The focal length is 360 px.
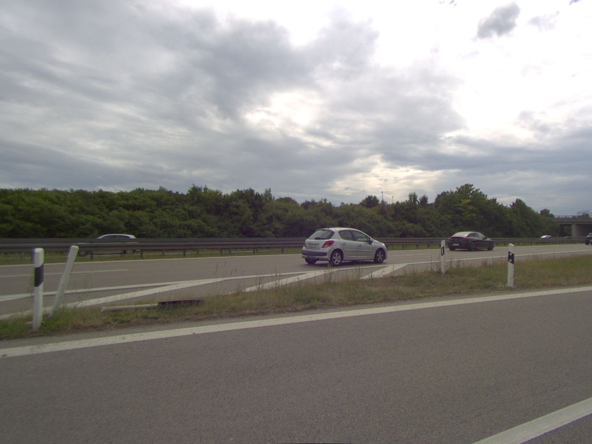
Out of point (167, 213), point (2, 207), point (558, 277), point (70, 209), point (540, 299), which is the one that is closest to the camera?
point (540, 299)

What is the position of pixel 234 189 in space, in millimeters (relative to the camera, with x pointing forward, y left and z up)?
(47790, 7851, 4082)

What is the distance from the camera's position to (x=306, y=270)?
11509 millimetres

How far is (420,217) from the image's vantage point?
213ft

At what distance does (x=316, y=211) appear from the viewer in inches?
1975

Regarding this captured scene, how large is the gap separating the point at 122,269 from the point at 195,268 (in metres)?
2.13

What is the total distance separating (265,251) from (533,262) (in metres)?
10.9

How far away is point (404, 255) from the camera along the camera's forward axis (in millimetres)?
18014

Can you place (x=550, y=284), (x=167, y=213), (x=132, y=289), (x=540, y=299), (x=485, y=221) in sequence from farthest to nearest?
(x=485, y=221), (x=167, y=213), (x=550, y=284), (x=132, y=289), (x=540, y=299)

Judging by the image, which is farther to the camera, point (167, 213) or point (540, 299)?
point (167, 213)

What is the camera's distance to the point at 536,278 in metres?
10.1

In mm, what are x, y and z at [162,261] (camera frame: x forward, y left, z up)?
(14621, 5177, -1475)

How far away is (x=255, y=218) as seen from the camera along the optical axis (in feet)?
146

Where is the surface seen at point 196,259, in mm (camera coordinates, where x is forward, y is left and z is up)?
(15257, 4070, -1492)

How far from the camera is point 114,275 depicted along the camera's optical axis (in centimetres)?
1020

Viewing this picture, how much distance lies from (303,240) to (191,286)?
17.6ft

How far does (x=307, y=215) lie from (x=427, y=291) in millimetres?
39915

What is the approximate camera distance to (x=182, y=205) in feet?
131

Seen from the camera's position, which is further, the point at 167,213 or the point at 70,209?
the point at 167,213

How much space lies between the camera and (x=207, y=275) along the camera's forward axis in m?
10.5

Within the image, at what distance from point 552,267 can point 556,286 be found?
18.7 feet

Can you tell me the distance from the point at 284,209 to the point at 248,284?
43683 mm

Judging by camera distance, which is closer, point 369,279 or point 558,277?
point 369,279
